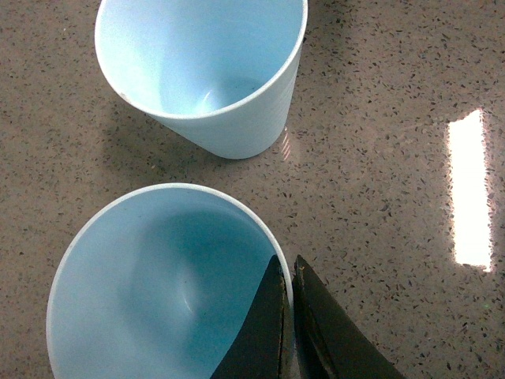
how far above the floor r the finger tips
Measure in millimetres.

The drop is 73 millimetres.

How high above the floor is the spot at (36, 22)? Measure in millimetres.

Its height is 0 millimetres.

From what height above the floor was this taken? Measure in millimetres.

It's 177 millimetres up.

